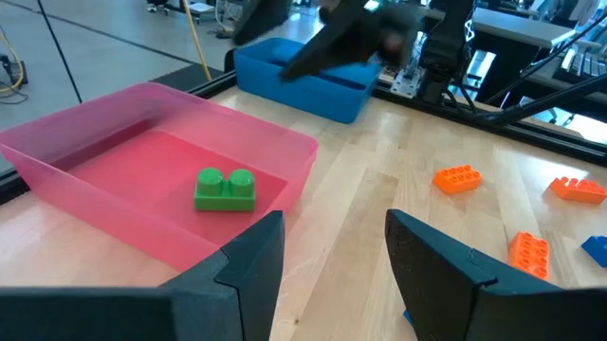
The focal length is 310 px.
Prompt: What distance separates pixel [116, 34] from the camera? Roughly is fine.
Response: 125 inches

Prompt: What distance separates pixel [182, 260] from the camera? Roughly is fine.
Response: 10 inches

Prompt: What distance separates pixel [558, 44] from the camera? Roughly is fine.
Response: 35 inches

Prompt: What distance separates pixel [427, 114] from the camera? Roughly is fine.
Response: 26 inches

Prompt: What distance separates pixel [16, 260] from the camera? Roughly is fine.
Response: 10 inches

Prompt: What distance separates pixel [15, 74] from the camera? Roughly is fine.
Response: 86 inches

